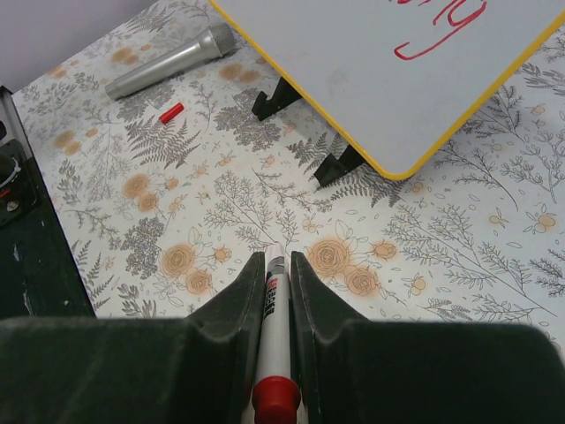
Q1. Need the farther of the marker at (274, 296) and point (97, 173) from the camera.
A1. Point (97, 173).

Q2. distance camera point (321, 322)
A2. 8.0 centimeters.

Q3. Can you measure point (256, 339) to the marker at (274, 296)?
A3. 2.2 centimeters.

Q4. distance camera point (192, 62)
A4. 57.1 centimeters.

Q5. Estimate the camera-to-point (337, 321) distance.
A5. 8.0 centimeters.

